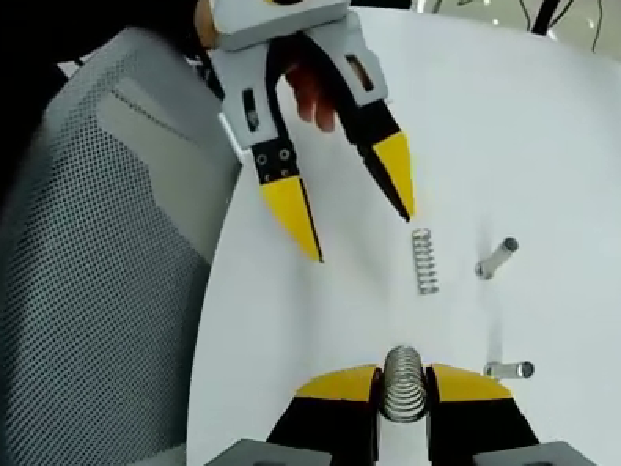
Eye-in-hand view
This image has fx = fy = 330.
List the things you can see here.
Two yellow-tipped grippers, two springs, two small metal cylindrical parts, a white table, a grey mesh chair, part of a hand, cables
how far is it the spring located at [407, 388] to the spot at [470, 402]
3.1 centimetres
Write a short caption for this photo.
Yellow-tipped grippers work with metal springs on a white table.
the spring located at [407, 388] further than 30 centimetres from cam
no
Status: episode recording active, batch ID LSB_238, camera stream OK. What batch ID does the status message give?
LSB_238
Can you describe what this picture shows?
A gripper with yellow-tipped jaws holds a metal spring over a white table, while a second similar gripper reaches in from above near another spring and two small metal cylindrical parts.
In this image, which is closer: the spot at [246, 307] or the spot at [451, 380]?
the spot at [451, 380]
